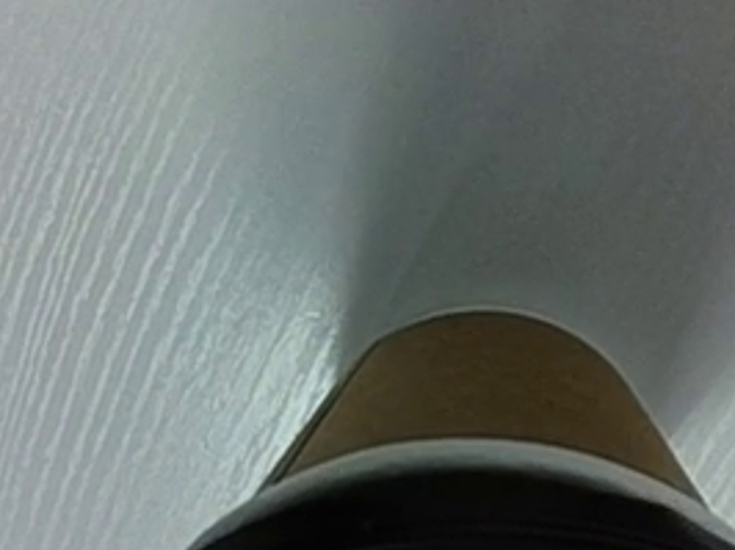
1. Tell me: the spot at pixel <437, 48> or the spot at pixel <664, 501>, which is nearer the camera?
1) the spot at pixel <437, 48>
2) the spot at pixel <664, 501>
2
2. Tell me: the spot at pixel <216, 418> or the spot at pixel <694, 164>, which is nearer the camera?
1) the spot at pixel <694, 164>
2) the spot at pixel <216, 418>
1
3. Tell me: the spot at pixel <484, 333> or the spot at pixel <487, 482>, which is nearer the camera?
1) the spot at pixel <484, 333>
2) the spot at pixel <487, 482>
2
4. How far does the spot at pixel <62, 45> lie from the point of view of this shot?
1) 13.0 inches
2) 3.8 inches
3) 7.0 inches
3
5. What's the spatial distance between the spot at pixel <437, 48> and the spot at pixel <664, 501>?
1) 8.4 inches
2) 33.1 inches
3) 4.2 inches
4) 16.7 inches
3
